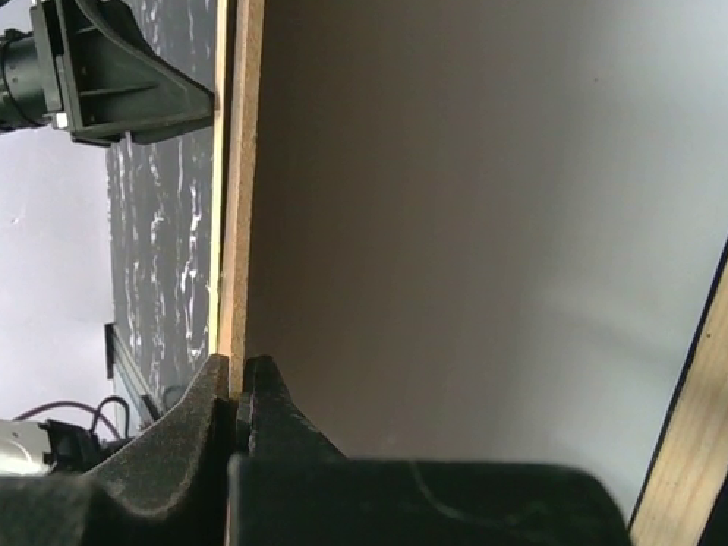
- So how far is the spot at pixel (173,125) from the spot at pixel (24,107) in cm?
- 10.1cm
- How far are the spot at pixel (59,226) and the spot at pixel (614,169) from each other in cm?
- 82.3cm
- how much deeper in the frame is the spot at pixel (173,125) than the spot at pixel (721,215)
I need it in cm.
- 25.2cm
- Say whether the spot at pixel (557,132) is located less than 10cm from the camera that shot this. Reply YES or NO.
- NO
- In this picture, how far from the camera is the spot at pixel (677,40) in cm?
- 16.8cm
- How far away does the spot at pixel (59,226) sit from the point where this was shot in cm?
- 84.3cm
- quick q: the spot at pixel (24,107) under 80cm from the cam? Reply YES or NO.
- YES
